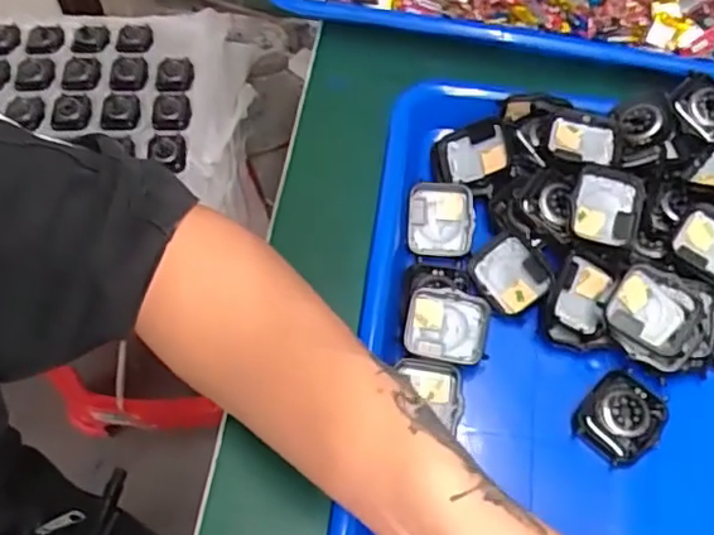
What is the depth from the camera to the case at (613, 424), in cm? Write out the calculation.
Opposite edges: (588, 392), (654, 446)
Actual size parallel to the image plane: about 4.3 cm
Size in the image = sqrt((654 - 588)^2 + (446 - 392)^2) = 85 px
Focal length: about 720 px
Depth = focal length * actual size / size in the image = 720 * 4.3 / 85 = 36.4 cm
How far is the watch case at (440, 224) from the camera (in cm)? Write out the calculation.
Opposite edges: (440, 183), (440, 257)
Actual size parallel to the image plane: about 4.3 cm
Size in the image = 257 - 183 = 74 px
Depth = focal length * actual size / size in the image = 720 * 4.3 / 74 = 41.8 cm
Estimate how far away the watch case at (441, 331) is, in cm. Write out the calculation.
Opposite edges: (406, 317), (487, 332)
Actual size parallel to the image plane: about 4.4 cm
Size in the image = sqrt((487 - 406)^2 + (332 - 317)^2) = 82 px
Depth = focal length * actual size / size in the image = 720 * 4.4 / 82 = 38.6 cm
